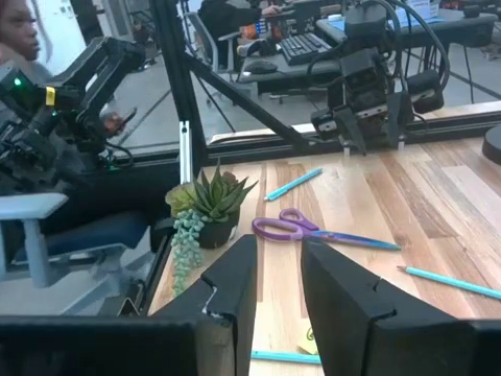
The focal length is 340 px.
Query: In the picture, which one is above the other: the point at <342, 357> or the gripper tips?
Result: The gripper tips appear above the point at <342, 357> in the picture.
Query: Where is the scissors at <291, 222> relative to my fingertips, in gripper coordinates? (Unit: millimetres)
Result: You'd move 55 millimetres right, 171 millimetres down and 366 millimetres forward.
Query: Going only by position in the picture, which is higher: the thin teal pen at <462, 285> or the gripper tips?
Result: In the picture, the gripper tips appear higher than the thin teal pen at <462, 285>.
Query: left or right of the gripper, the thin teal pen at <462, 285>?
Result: The answer is right.
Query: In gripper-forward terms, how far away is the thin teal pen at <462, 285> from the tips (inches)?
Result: The thin teal pen at <462, 285>: 8.6 inches.
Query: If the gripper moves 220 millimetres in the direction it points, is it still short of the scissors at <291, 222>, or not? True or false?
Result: True
